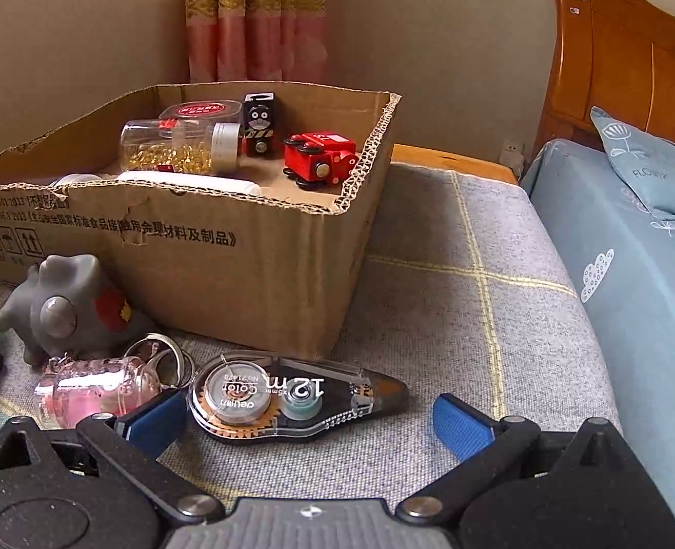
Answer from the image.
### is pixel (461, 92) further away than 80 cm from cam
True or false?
True

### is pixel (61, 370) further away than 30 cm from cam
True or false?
False

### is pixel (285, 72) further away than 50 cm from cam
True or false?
True

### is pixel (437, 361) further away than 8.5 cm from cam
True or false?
True

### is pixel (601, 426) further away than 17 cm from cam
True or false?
False

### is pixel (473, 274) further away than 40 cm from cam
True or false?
False

